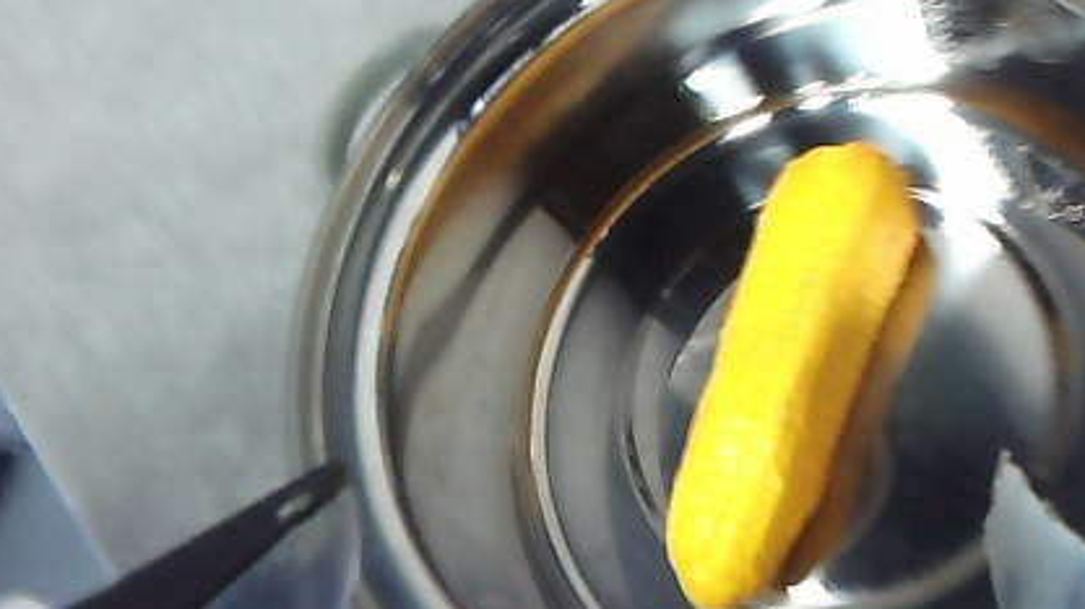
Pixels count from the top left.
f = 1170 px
Operator: What's the actual width across the yellow corn seen at (797, 376) in inches? Format: JSON
Robot: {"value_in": 1.5}
Operator: Estimate the actual length of the yellow corn seen at (797, 376). (in inches) Format: JSON
Robot: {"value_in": 5.3}
Operator: What's the camera depth reading for the yellow corn seen at (797, 376) in inches? Format: JSON
Robot: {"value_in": 11.8}
Operator: Estimate the true distance between the yellow corn seen at (797, 376) and the steamer seen at (422, 165). (in inches) Format: JSON
Robot: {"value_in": 4.7}
